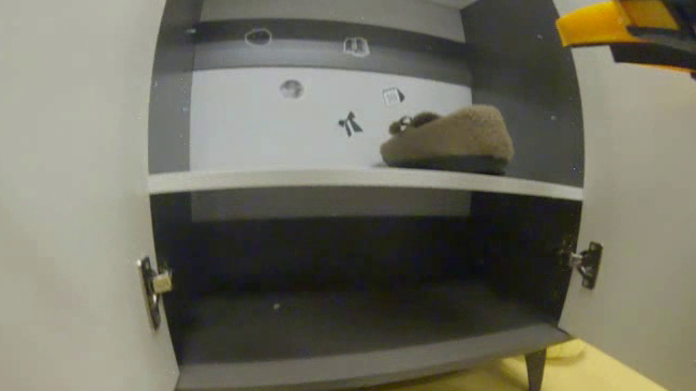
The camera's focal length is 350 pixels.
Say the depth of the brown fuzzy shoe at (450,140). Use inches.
12.9 in

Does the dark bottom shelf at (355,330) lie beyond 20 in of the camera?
no

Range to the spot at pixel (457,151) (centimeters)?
32.5 cm

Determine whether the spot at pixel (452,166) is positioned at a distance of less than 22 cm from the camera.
no

